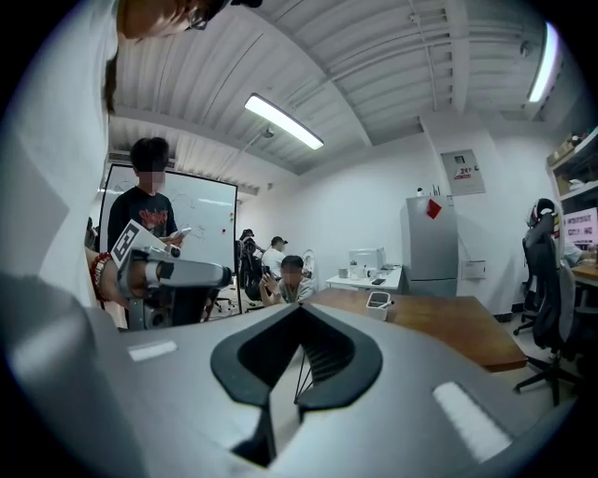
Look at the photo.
Query: Is the spot at pixel x=348, y=148 further away from the camera than the spot at pixel x=381, y=132? (Y/N)
Result: Y
Query: Is the spot at pixel x=346, y=125 farther from the camera than the spot at pixel x=340, y=166, or is it the other way around?
Result: spot at pixel x=340, y=166
Query: is the spot at pixel x=390, y=166 more distant from the lens than the spot at pixel x=385, y=302
(Y/N)
Result: Y
